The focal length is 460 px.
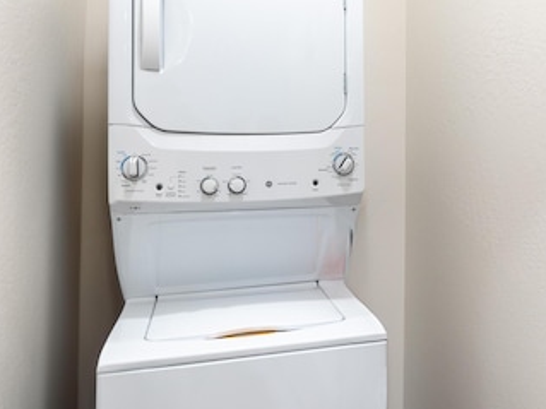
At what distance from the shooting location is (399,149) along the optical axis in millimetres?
1825

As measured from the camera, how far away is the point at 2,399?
1.17m

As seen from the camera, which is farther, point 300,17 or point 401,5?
point 401,5

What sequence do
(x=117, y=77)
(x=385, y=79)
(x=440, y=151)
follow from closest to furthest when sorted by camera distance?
(x=117, y=77)
(x=440, y=151)
(x=385, y=79)

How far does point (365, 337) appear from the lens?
112 cm

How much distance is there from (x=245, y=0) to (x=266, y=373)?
3.05 ft

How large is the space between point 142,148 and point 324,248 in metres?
0.61

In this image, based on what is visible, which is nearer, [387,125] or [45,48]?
[45,48]

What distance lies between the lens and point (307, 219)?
1.40 metres

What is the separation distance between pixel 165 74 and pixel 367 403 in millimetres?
946

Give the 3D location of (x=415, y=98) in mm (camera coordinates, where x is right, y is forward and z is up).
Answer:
(564, 1698, 420)

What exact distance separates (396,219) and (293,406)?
968 millimetres

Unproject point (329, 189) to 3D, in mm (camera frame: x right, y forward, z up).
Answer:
(166, 1280, 49)

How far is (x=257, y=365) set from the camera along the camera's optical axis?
1.09 m

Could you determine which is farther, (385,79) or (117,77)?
(385,79)

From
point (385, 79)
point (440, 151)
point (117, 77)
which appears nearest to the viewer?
point (117, 77)

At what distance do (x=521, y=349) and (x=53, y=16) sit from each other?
1572 mm

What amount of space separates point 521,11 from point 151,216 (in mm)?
1120

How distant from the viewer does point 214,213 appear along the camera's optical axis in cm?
135

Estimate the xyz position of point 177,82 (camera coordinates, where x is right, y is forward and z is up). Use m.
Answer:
(-0.24, 1.19, 0.32)

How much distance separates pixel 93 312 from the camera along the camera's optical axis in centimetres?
182

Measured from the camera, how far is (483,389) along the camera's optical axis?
133 cm

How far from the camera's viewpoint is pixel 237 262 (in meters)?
1.41
